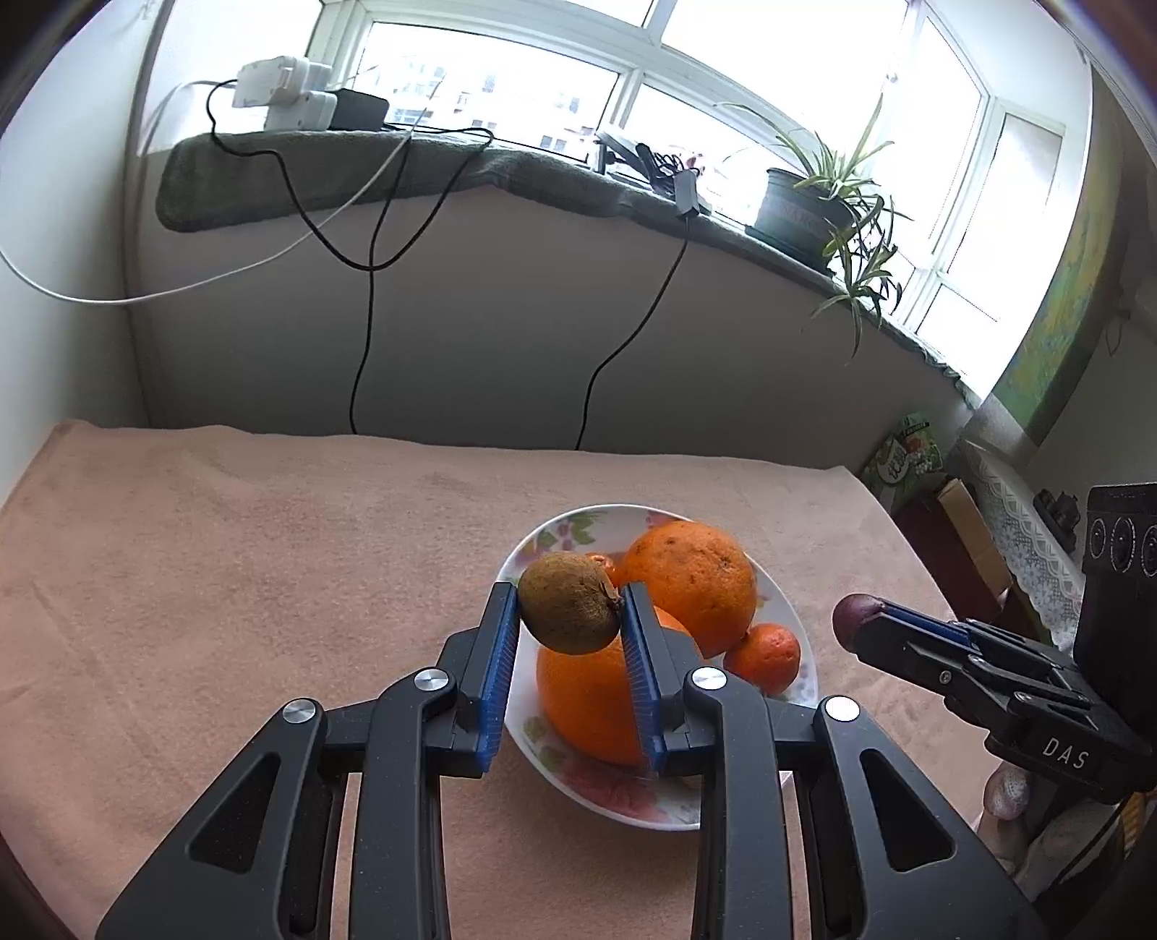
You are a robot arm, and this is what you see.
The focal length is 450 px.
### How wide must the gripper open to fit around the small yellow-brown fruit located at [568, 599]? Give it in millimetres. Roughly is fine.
It measures about 26 millimeters.

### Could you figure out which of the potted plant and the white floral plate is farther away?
My answer is the potted plant.

